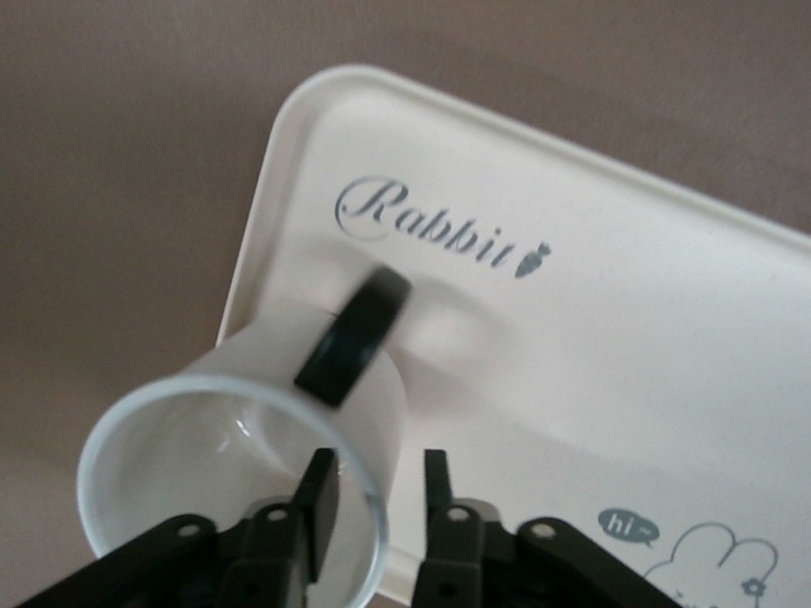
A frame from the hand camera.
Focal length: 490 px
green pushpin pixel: not in the image
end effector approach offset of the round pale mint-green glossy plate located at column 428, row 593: round pale mint-green glossy plate not found
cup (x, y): column 255, row 419
